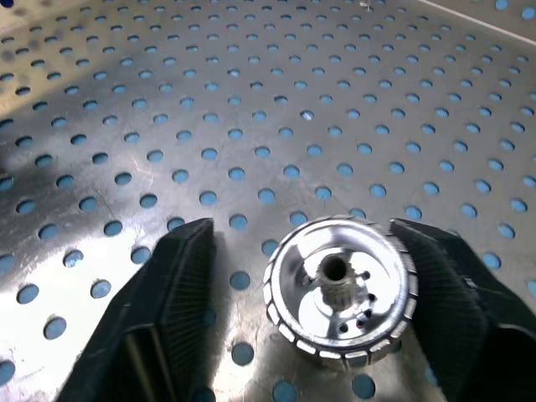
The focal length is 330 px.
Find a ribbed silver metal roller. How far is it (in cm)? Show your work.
Position in the image: (341, 280)
Opposite edges: (276, 249), (405, 327)
Size in pixels = sqrt((405 - 276)^2 + (327 - 249)^2) = 151 px
Physical size ≈ 3.6 cm
Distance from the camera = focal length * physical size / size in pixels = 330 * 3.6 / 151 = 7.9 cm
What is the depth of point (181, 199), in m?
0.115
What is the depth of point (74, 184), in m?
0.118
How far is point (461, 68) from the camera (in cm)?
16.4
